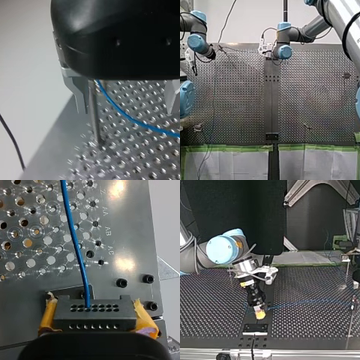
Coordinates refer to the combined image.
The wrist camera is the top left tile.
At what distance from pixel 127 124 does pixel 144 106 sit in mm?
45

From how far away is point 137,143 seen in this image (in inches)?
11.92

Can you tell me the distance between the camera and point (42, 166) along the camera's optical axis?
0.296 metres

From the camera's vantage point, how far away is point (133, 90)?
364 mm

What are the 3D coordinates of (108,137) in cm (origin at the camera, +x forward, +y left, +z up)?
(31.5, -2.6, -6.7)

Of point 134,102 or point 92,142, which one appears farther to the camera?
point 134,102

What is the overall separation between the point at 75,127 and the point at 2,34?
1.488 metres

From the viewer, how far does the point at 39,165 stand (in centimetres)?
29.7

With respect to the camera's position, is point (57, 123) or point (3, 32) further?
point (3, 32)

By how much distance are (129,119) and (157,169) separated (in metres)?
0.080

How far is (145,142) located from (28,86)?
106.1 centimetres

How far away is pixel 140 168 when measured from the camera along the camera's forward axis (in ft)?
0.920

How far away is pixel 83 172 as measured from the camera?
285mm

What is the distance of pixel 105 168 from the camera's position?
0.286 meters

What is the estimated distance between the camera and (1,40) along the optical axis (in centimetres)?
158.7

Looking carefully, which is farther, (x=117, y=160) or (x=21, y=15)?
(x=21, y=15)

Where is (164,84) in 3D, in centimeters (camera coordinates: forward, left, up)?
(36.1, -12.1, 0.9)
